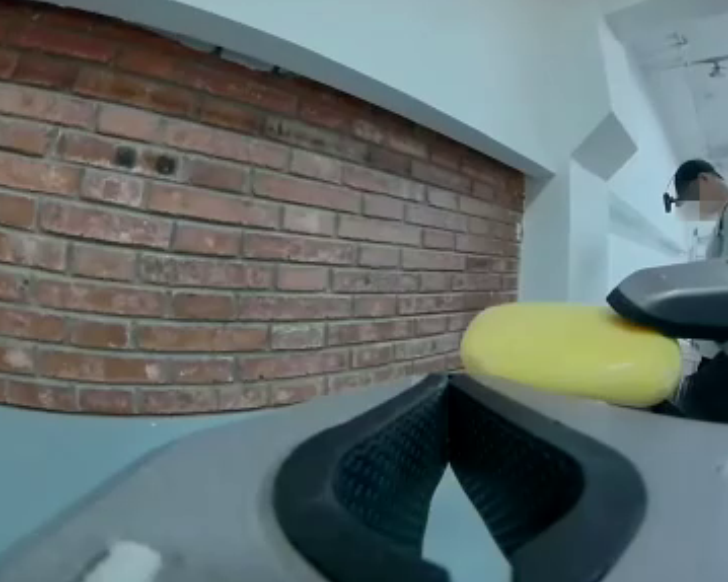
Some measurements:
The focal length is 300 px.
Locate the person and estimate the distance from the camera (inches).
(710, 213), 27.0 inches
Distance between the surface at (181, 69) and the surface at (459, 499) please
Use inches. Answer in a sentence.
The real-world distance between the surface at (181, 69) and the surface at (459, 499) is approximately 32.7 inches.
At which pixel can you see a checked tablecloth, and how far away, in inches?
I don't see any checked tablecloth in this image.
